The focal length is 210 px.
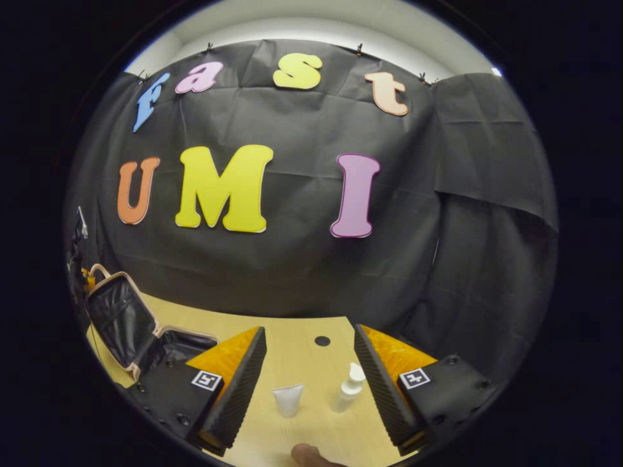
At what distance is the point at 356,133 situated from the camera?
665 mm

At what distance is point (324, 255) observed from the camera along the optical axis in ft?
2.389

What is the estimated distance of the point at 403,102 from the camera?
66.6 centimetres

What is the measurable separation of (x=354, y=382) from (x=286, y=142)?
0.791 meters

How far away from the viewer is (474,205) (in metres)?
0.652

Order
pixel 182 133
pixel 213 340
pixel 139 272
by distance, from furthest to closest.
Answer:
pixel 139 272 > pixel 182 133 > pixel 213 340

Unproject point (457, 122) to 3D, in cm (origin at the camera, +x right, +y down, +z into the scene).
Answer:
(68.3, -59.9, 62.8)

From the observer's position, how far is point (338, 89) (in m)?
0.625

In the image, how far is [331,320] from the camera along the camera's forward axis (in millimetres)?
783

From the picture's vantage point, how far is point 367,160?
0.670 metres

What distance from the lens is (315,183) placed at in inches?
26.22

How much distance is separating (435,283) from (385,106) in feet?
3.075

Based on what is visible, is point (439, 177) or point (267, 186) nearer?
point (267, 186)

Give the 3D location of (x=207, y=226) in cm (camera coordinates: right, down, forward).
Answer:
(-37.0, -2.9, 65.8)

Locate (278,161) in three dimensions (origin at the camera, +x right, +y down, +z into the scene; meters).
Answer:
(-0.113, -0.278, 0.646)

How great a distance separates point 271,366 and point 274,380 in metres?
0.061

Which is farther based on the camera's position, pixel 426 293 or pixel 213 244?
pixel 426 293

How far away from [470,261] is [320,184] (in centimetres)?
71.9

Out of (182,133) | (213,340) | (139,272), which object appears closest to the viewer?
(213,340)

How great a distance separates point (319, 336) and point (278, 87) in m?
1.090

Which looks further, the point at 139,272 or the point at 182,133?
the point at 139,272

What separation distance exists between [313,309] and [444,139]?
3.504 ft

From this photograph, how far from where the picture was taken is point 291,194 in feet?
2.191
